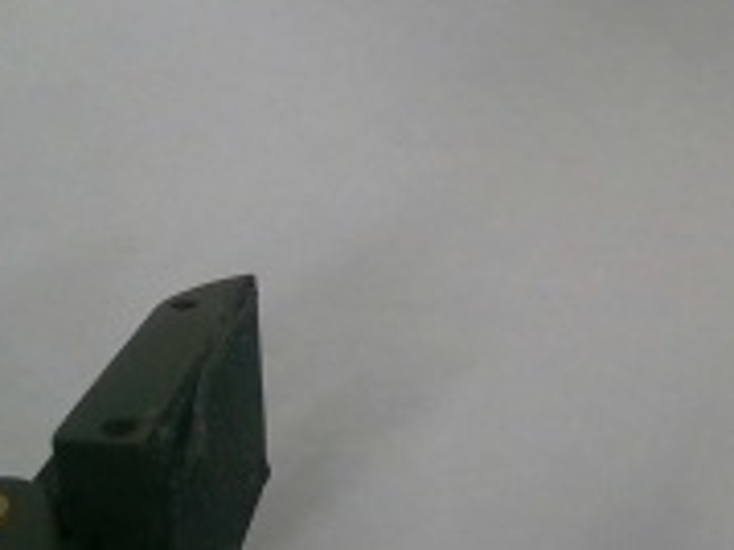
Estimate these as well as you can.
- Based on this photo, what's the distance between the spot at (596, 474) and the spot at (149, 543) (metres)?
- 0.105 metres
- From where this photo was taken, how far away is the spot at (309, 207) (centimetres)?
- 16.4 centimetres
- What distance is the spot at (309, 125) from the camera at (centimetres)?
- 17.1 centimetres
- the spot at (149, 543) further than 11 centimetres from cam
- no
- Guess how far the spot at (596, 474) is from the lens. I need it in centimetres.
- 15.6 centimetres
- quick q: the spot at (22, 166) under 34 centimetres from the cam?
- yes
